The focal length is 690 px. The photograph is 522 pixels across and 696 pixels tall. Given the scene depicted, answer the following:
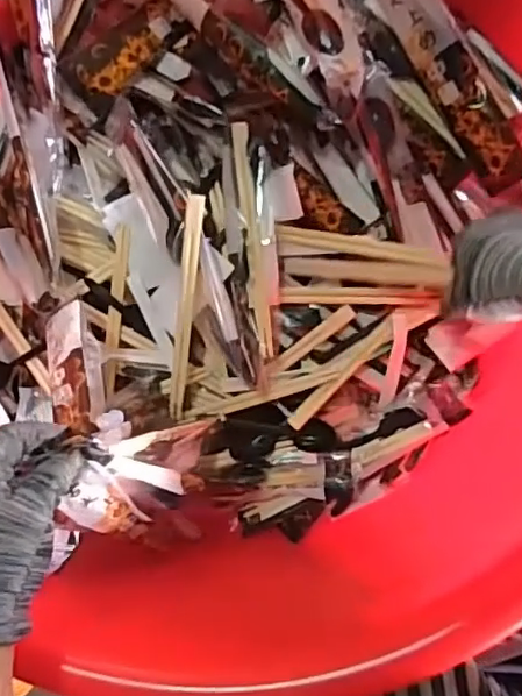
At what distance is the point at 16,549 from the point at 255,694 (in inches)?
7.26

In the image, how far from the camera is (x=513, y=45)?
580 millimetres

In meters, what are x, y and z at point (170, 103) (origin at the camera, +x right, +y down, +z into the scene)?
(-0.080, -0.204, 0.603)

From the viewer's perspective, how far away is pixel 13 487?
38.7 cm

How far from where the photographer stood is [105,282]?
0.611 metres

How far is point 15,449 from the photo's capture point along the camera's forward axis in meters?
0.393

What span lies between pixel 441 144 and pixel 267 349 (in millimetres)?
226

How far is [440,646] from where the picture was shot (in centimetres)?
42.0

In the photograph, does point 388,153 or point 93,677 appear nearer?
point 93,677

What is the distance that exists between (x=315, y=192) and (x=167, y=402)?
22.4 centimetres

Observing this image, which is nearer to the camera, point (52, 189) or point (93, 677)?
point (93, 677)

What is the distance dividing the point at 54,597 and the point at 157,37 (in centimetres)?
46.5

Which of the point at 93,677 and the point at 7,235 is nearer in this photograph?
the point at 93,677

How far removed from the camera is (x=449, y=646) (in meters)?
0.419

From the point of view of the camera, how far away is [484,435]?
59.7 cm

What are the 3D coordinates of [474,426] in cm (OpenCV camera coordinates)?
(18.6, 7.3, 61.2)

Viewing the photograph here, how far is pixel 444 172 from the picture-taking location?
61.5 centimetres

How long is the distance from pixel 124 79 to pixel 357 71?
7.71 inches

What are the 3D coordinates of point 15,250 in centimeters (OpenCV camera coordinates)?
(-21.5, -8.1, 59.3)

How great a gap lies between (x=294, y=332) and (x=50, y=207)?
24.5 centimetres

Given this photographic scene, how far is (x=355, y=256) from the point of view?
59.8cm
